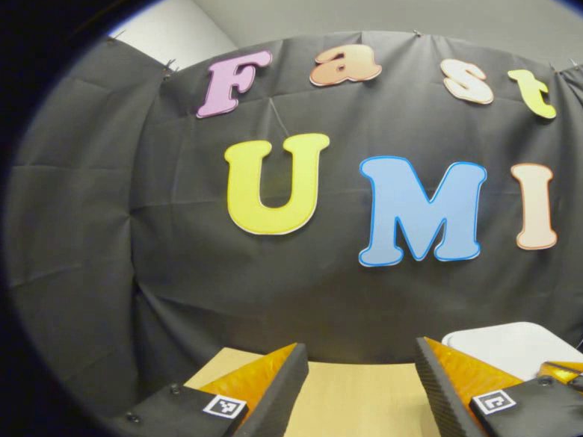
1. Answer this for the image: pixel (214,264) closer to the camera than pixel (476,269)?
No
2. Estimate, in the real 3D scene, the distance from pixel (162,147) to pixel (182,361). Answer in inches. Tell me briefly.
About 38.3 inches, straight-line.
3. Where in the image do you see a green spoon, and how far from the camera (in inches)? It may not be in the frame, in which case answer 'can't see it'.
can't see it
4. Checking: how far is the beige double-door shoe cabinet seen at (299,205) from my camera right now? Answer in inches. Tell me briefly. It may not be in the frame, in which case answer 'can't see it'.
can't see it
